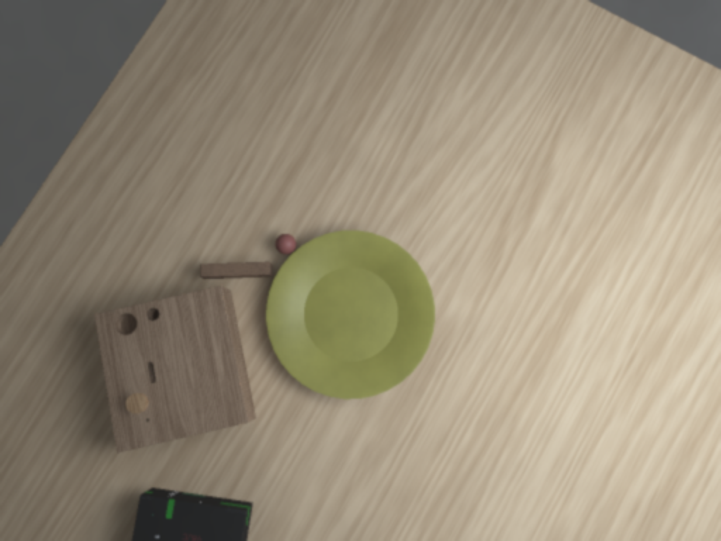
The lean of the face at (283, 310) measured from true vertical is 70°.
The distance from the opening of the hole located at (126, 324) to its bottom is 1.5 cm.
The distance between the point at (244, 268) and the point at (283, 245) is 5.5 cm.
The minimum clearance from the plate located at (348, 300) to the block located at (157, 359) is 3.7 cm.
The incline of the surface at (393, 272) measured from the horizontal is 21°.
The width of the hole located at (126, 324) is 2.5 cm.
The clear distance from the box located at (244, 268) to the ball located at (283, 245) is 1.6 cm.
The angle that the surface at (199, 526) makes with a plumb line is 90°.
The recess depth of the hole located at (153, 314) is 1.9 cm.
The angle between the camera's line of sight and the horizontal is 82°.
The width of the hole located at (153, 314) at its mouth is 1.5 cm.
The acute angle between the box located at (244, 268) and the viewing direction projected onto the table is 90°.
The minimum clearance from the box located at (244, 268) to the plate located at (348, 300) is 0.7 cm.
